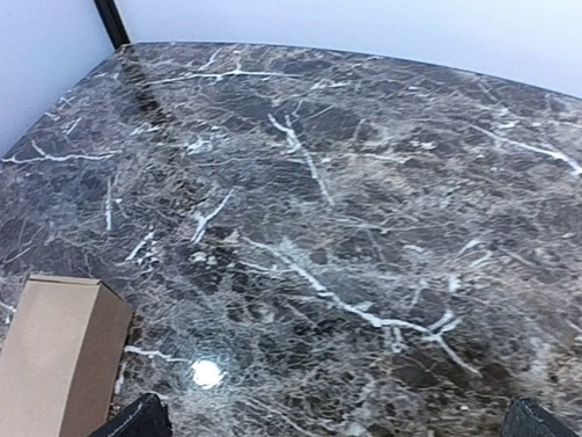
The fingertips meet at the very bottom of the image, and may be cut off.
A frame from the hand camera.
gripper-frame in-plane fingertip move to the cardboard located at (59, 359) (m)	left: 0.207 and down: 0.107
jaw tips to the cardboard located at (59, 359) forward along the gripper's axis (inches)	4.2
